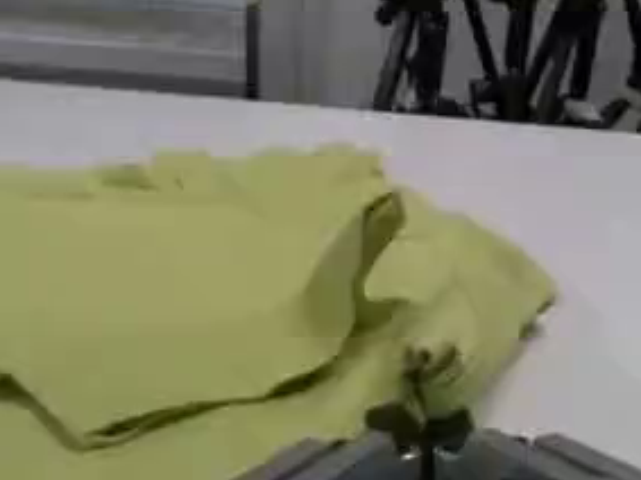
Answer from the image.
Roughly how far is the spot at pixel <562, 420> from the spot at pixel <560, 211> in the actual scene? Answer: 22.2 cm
whats closer to the camera the spot at pixel <562, 420> or the spot at pixel <318, 180> Answer: the spot at pixel <562, 420>
Please verify whether the lens is less than 100 cm from the spot at pixel <69, 100>. Answer: yes
Give me the range from the camera to the spot at pixel <626, 96>. Answer: 142.1 cm
Estimate how far from the lens the spot at pixel <560, 211> is. Answer: 47.7 cm
Compute the depth of the spot at pixel <578, 16> in camera coordinates. Answer: 118.2 cm
Compute the depth of the spot at pixel <55, 186> in camera coordinates. Answer: 46.7 cm
